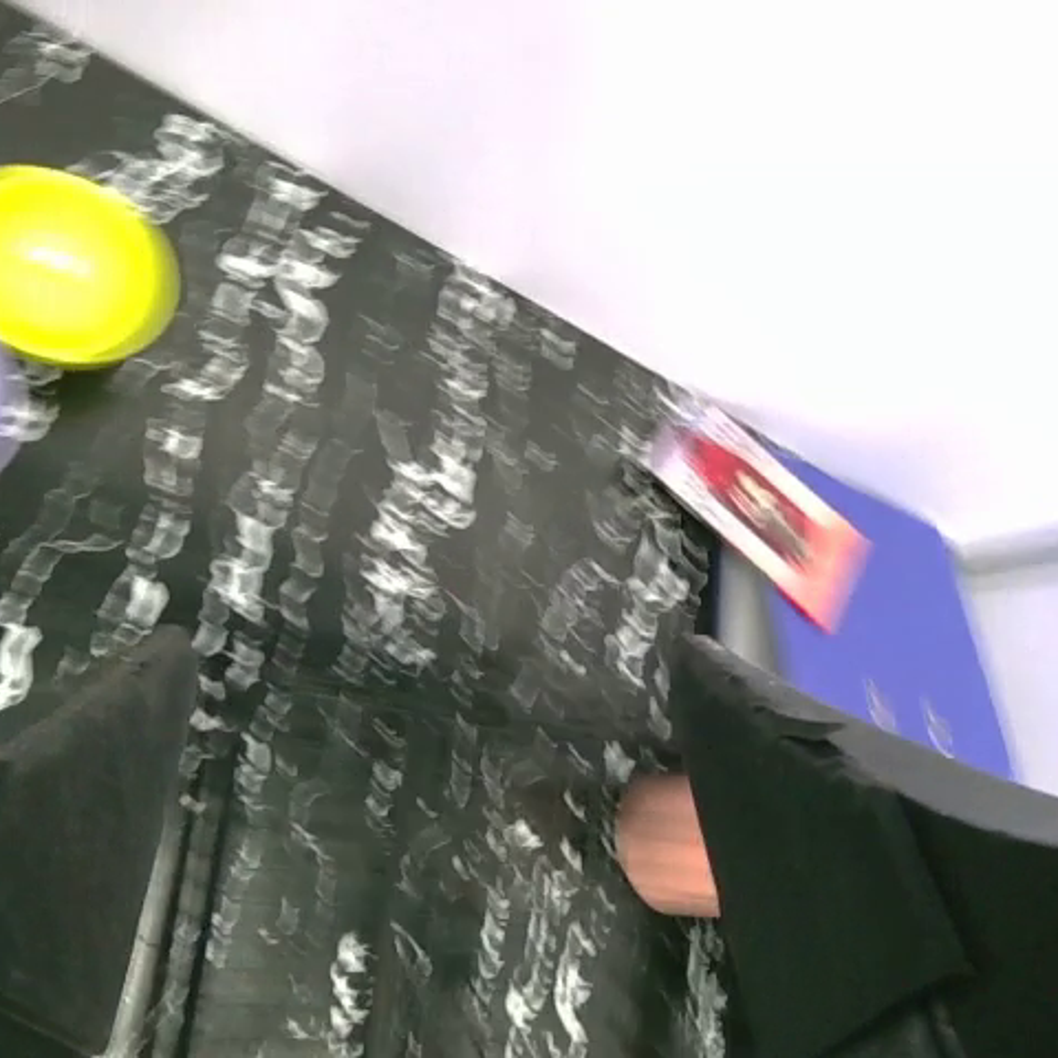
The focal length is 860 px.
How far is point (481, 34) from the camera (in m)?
0.50
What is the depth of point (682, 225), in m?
0.60
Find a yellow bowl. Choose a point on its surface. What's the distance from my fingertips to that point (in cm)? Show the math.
Where the fingertips would meet: at (435, 648), depth ≈ 14.9 cm
Yellow bowl: at (49, 258), depth ≈ 49.6 cm
Ahead = object depth − fingertip depth = 49.6 − 14.9 = 34.7 cm
Right of the fingertips ≈ -22.9 cm
Down from the fingertips ≈ -18.1 cm
Distance = √(ahead² + right² + down²) = √(34.7² + (-22.9)² + (-18.1)²) = 45.3 cm
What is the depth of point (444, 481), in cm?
63.5
